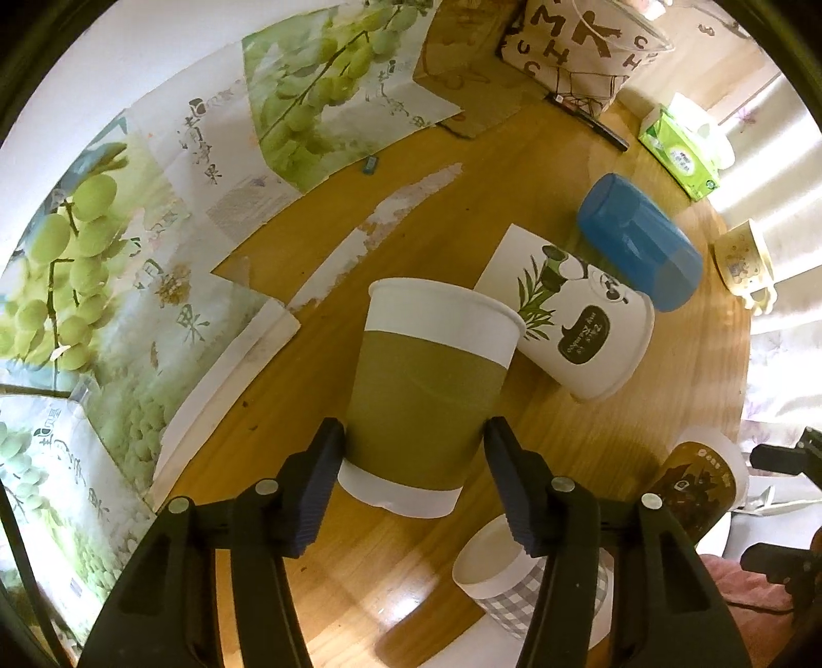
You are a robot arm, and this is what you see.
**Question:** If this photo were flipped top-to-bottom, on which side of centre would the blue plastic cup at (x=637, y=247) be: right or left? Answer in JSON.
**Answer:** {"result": "right"}

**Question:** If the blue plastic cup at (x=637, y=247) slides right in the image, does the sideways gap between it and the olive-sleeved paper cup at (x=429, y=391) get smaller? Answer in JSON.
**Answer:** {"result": "no"}

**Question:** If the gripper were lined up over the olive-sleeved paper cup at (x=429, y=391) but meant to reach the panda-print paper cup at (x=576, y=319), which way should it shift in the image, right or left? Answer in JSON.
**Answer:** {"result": "right"}

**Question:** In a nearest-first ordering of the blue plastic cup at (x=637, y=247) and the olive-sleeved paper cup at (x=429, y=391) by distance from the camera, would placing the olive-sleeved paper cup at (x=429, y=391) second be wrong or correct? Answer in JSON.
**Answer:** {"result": "wrong"}

